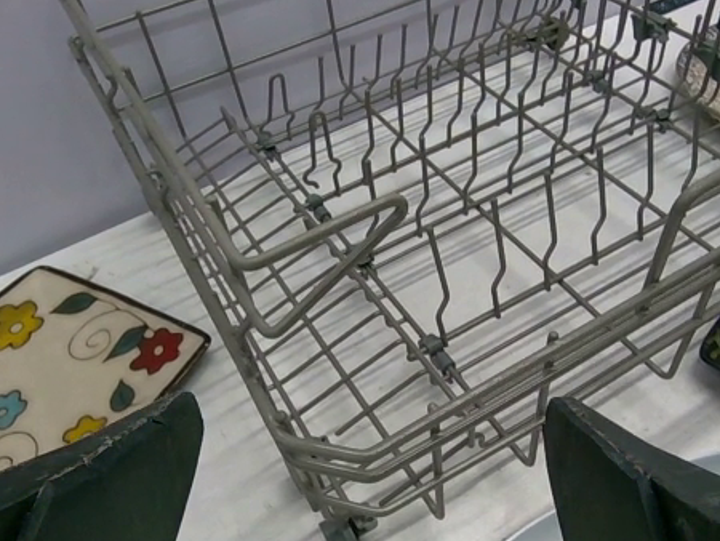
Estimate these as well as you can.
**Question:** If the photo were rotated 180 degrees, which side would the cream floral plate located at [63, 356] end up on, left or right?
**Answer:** right

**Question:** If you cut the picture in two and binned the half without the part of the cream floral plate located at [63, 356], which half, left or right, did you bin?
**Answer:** right

